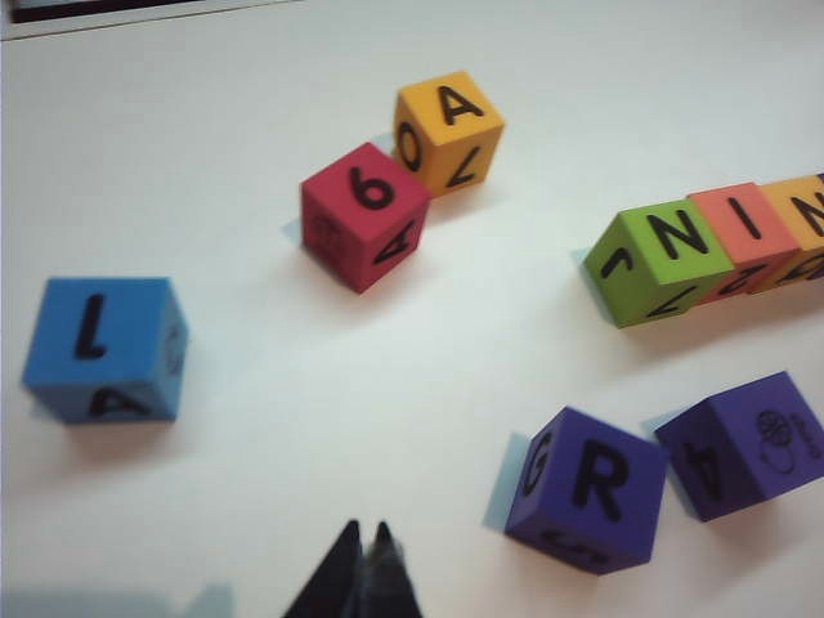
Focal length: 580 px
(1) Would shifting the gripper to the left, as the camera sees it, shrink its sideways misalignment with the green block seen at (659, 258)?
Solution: No
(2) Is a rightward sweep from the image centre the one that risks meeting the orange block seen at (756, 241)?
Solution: Yes
